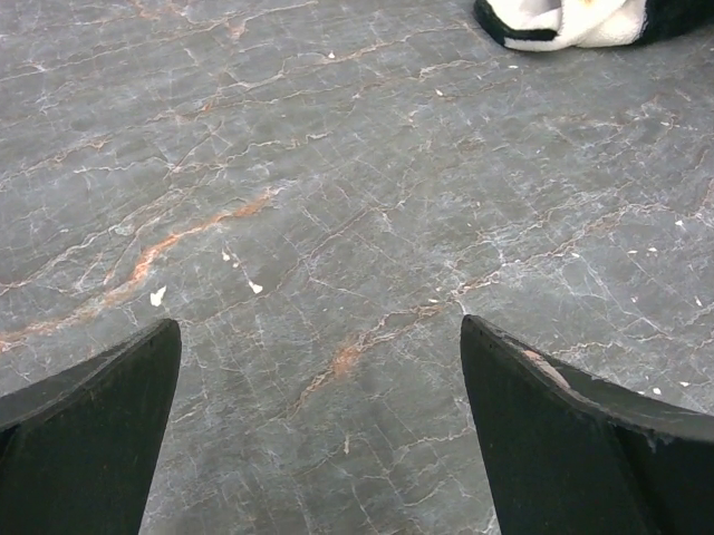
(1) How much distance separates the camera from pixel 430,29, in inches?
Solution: roughly 13.7 in
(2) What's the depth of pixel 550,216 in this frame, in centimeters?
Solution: roughly 26.2 cm
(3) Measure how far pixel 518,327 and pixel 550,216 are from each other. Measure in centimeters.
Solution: roughly 7.1 cm
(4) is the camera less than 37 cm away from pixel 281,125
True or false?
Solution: true
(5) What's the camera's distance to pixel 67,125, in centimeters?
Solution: roughly 28.4 cm
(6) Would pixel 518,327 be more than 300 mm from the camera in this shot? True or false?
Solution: false
